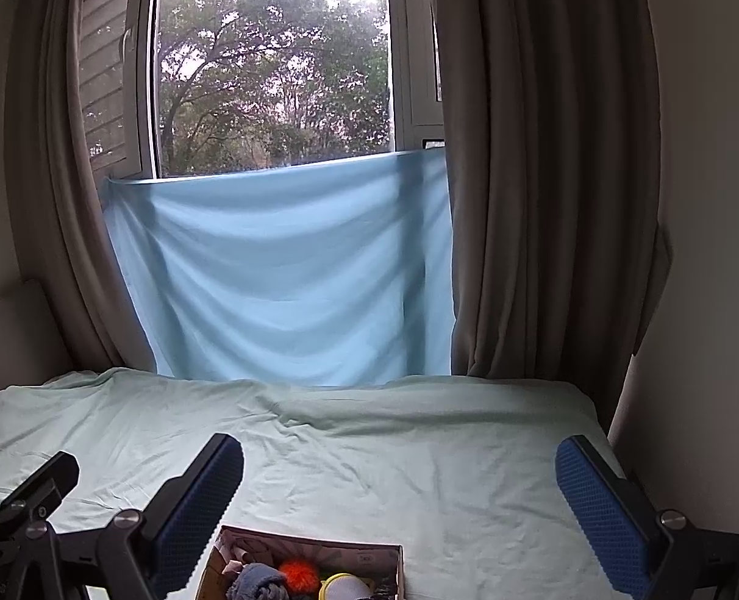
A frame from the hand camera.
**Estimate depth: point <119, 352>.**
Approx. 117 cm

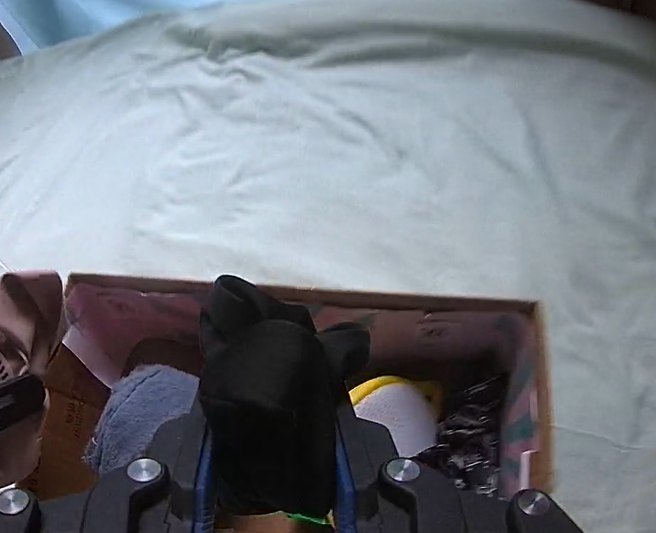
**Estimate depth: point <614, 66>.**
Approx. 42 cm

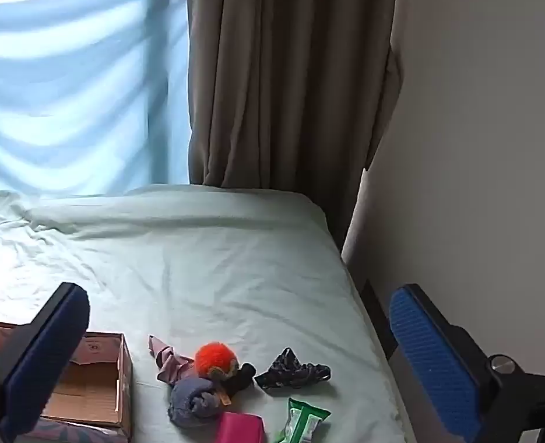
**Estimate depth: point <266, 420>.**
Approx. 53 cm

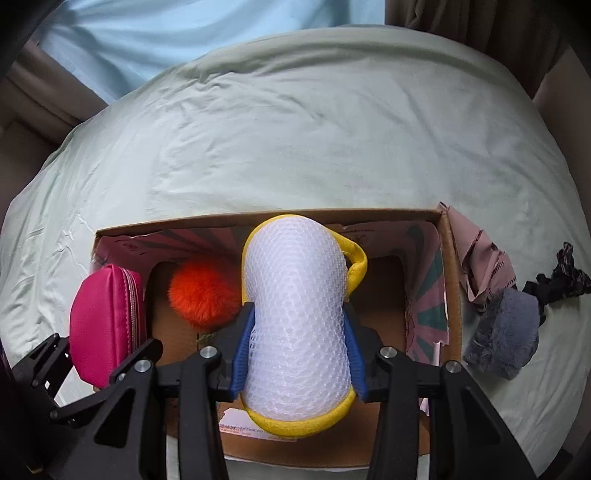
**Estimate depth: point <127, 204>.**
Approx. 30 cm

